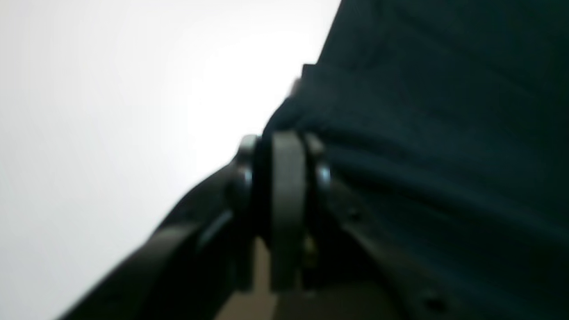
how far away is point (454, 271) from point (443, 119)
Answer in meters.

Best guess: 0.09 meters.

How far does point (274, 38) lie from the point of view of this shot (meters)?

0.23 meters from the camera.

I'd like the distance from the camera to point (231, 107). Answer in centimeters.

Close to 20 centimeters.

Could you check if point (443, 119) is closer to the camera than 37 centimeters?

Yes

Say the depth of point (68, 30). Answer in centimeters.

Its depth is about 20 centimeters.

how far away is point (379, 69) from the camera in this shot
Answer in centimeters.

Maybe 23 centimeters.

